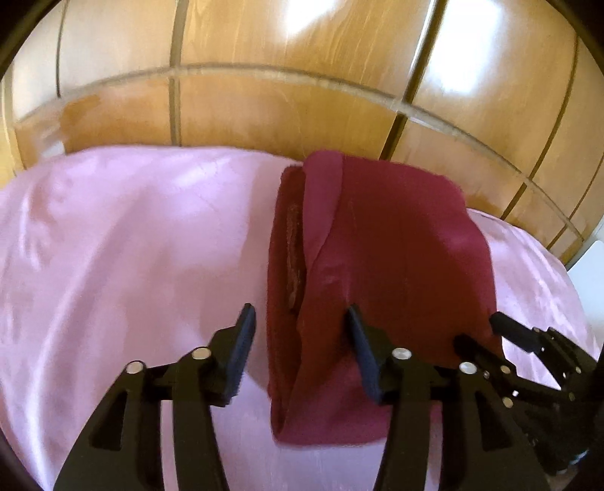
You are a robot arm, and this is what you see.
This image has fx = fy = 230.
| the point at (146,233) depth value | 0.196m |
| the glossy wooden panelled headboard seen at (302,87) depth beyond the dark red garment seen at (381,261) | 0.141m |
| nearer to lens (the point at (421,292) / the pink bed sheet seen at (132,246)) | the point at (421,292) |
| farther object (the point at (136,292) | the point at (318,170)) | the point at (318,170) |
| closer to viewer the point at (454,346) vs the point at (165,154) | the point at (454,346) |
